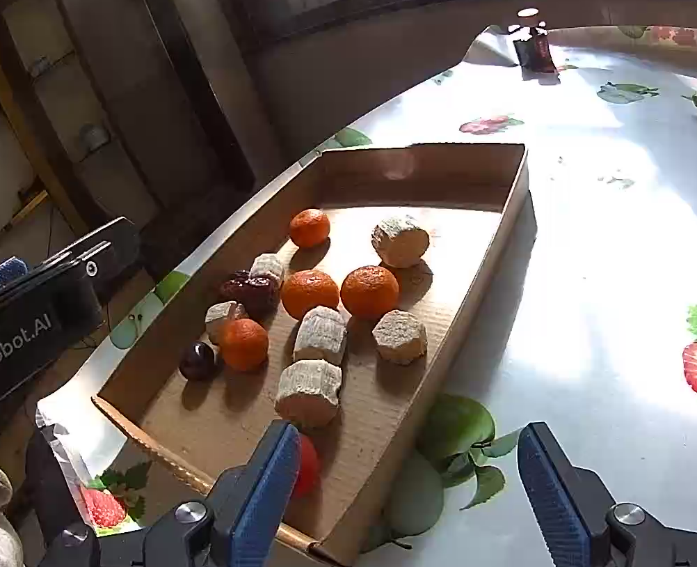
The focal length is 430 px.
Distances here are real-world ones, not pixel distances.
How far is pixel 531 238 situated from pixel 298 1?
2083 mm

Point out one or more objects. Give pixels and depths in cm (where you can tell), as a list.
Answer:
- white fruit-print cloth [657,267]: 20.3 cm
- small dark jar [531,44]: 53.6 cm
- red tomato [308,465]
- shallow cardboard tray [483,253]
- dark plum [197,361]: 26.2 cm

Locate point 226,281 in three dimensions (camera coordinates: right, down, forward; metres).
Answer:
(-0.097, -0.002, 0.329)

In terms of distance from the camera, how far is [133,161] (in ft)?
5.71

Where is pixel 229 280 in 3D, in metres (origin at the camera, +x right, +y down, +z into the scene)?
(-0.086, -0.003, 0.299)

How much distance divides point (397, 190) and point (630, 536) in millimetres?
331

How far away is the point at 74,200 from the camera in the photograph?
1632 mm

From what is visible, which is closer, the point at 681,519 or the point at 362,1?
the point at 681,519

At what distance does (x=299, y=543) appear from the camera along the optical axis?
12.6 cm

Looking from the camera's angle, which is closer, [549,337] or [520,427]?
[520,427]

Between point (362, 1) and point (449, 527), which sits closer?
point (449, 527)

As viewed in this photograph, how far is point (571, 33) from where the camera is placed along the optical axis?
548 millimetres

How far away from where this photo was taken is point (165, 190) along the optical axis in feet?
6.10

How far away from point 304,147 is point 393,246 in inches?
78.81

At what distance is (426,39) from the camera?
1338 millimetres

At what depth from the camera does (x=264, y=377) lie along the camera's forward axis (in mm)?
249

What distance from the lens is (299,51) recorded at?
1.72m

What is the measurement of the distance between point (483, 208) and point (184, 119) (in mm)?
1862
